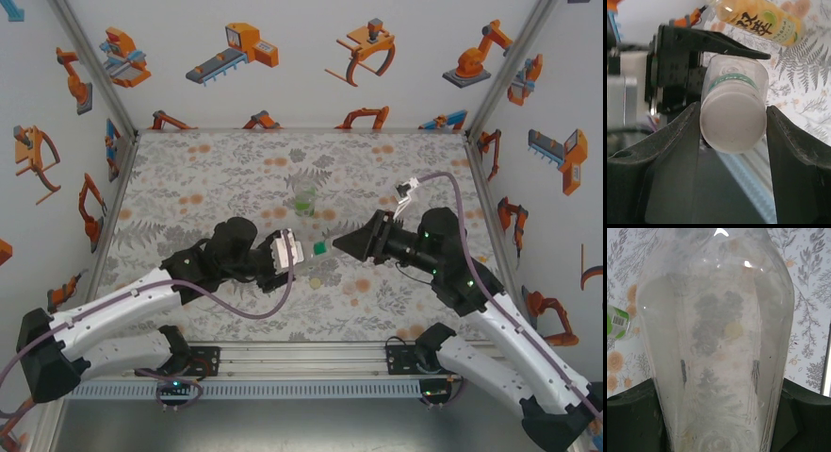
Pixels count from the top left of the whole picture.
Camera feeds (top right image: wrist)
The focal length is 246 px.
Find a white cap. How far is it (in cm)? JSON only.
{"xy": [733, 121], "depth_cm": 13.7}
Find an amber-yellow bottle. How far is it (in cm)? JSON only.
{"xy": [754, 18], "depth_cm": 39.5}
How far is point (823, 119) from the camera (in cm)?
40.7
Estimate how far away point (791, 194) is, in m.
0.07
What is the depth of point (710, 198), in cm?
60.1
